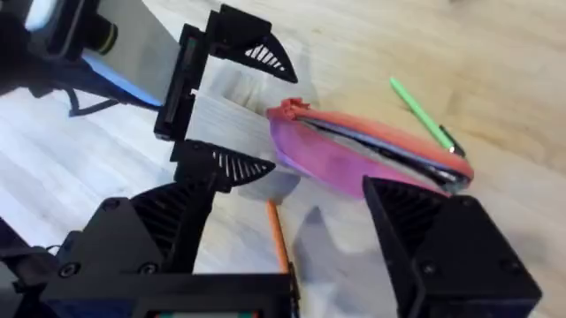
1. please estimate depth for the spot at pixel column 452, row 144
37.1 cm
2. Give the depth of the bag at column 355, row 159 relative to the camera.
34.7 cm
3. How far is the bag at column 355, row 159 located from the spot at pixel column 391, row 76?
14.3 cm
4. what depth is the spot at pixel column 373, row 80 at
42.4 cm
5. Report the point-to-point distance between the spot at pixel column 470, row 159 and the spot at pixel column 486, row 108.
6.4 cm
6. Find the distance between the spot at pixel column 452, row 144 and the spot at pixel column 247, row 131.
26.2 cm
